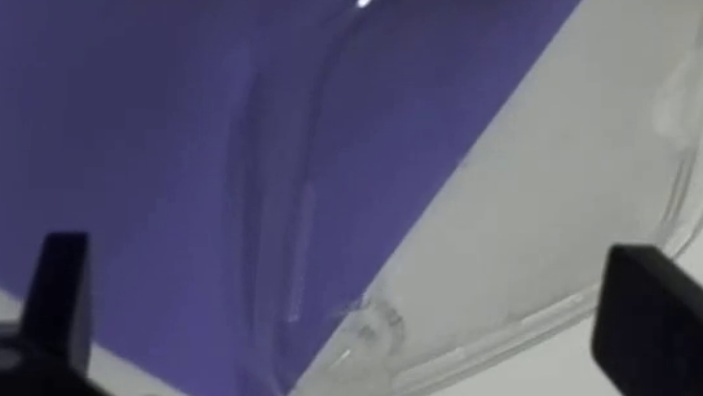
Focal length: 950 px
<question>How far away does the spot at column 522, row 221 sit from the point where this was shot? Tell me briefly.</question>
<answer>Estimated at 29.8 cm.</answer>
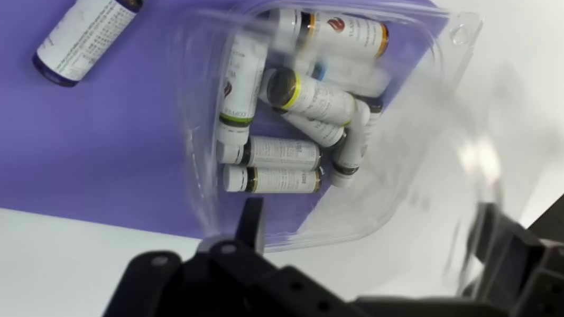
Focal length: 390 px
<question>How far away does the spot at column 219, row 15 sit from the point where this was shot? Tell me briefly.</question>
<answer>Estimated at 23.5 cm.</answer>
